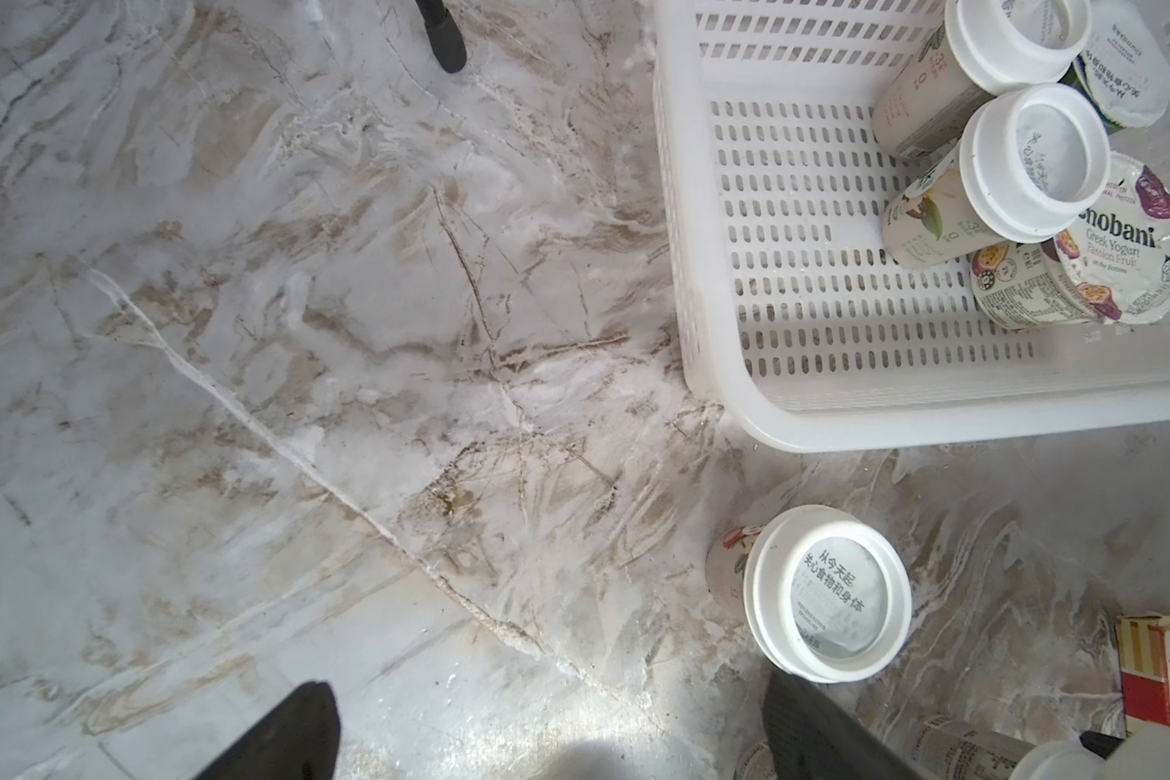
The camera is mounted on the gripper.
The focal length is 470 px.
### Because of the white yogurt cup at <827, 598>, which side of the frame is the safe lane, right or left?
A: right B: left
B: left

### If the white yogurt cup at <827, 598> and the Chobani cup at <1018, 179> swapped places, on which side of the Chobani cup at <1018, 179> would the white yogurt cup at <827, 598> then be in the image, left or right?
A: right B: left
A: right

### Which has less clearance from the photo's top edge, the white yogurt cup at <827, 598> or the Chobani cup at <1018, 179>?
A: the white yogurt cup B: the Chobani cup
B: the Chobani cup

